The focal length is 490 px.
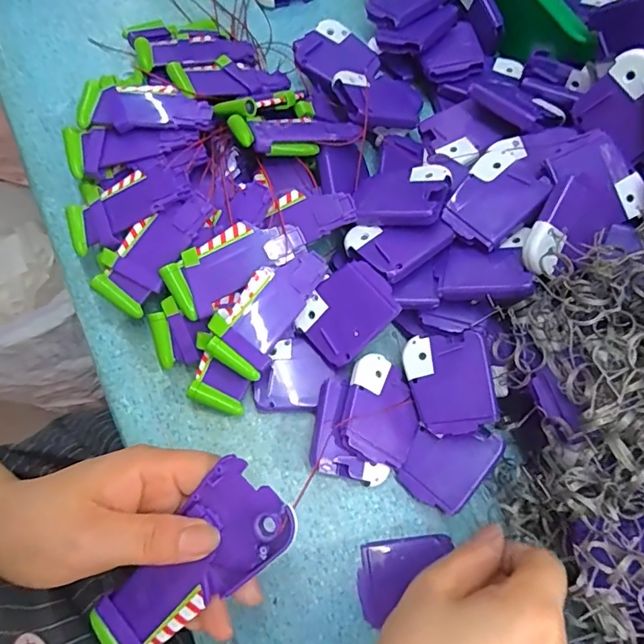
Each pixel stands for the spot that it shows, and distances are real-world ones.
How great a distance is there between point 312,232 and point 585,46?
0.226m

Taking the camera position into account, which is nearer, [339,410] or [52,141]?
[339,410]

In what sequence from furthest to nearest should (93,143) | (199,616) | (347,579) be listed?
(93,143) > (347,579) > (199,616)

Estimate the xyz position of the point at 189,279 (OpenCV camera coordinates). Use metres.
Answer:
(-0.084, -0.026, 0.310)

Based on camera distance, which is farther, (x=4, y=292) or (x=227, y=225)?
(x=4, y=292)

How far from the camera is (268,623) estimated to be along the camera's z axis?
28.9 cm

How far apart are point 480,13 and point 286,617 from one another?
1.483 ft

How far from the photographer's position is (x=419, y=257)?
12.31 inches

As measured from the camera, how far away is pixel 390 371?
319 millimetres

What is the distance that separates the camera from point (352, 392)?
30.5 centimetres

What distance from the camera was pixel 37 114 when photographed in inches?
15.72

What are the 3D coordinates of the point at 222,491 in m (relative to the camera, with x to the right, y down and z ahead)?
(-0.050, 0.086, 0.249)

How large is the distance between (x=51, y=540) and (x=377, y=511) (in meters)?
0.182

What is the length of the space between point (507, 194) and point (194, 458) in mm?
245

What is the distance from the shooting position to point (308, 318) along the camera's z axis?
325 mm

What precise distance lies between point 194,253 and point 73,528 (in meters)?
0.168

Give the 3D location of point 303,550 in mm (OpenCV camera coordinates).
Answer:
(-11, 141, 303)

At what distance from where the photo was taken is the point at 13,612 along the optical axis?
26.0 cm

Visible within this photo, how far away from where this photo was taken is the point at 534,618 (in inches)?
8.10

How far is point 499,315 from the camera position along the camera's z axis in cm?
30.8

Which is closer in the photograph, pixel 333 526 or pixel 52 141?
pixel 333 526

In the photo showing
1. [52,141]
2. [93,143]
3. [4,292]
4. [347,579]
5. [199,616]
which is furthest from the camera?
[4,292]

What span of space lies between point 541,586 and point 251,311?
20.9cm
